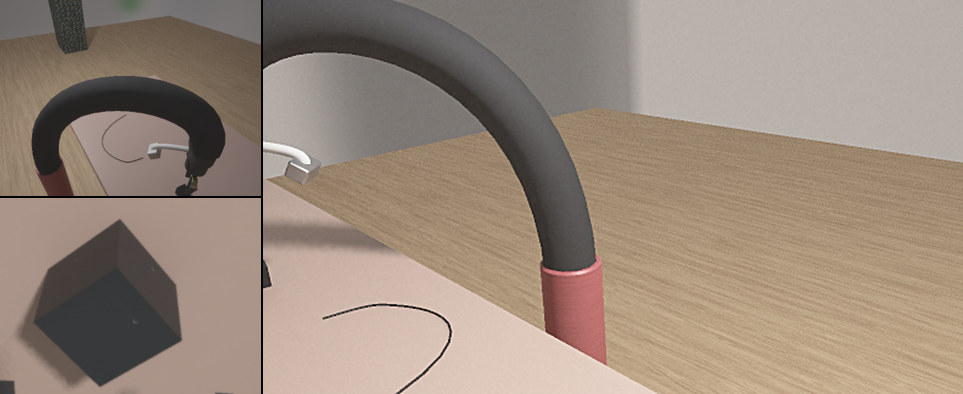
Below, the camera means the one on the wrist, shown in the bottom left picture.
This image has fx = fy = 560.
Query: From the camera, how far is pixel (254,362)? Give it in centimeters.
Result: Approx. 21.3 cm
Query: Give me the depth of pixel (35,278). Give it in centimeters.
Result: Approx. 19.4 cm
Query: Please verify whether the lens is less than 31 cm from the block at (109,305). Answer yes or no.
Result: Yes
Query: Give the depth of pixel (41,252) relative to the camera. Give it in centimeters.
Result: Approx. 18.8 cm
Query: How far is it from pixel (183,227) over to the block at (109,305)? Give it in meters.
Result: Approx. 0.041 m
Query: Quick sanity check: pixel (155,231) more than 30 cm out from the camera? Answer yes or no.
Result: No
